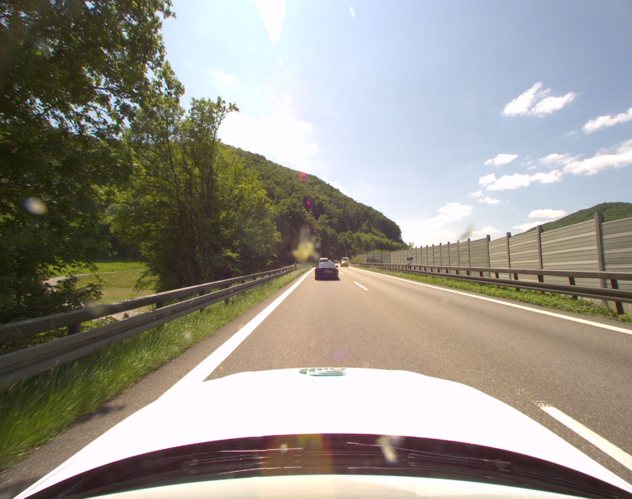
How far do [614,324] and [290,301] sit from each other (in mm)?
9015

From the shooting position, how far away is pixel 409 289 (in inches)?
582

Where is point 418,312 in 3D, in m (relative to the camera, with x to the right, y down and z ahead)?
(2.99, 1.83, 8.33)

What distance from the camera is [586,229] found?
34.8 feet

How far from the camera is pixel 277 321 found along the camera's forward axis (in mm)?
7337

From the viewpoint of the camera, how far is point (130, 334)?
442 cm

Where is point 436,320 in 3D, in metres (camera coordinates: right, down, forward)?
(3.00, 1.76, 7.08)

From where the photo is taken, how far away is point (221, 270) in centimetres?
2207

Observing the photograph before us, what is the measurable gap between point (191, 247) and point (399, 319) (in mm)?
14935

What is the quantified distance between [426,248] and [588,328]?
97.7ft

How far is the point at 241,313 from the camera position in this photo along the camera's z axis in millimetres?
8412

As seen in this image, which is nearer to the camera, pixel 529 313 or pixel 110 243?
pixel 110 243

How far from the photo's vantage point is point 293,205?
72.0 meters

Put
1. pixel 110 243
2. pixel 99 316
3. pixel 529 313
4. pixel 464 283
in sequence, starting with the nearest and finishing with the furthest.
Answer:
1. pixel 99 316
2. pixel 110 243
3. pixel 529 313
4. pixel 464 283

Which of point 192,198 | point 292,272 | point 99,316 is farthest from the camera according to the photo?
point 292,272

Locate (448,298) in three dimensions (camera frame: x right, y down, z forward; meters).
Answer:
(5.32, 1.95, 11.49)

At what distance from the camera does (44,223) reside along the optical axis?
5369mm

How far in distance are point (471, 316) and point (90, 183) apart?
9630mm

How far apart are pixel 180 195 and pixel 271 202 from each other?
1398 centimetres

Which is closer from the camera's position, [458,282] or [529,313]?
[529,313]

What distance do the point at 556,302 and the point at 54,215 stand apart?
1279 centimetres

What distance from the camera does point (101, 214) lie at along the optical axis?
6.01m

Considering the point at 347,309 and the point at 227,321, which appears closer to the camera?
the point at 227,321
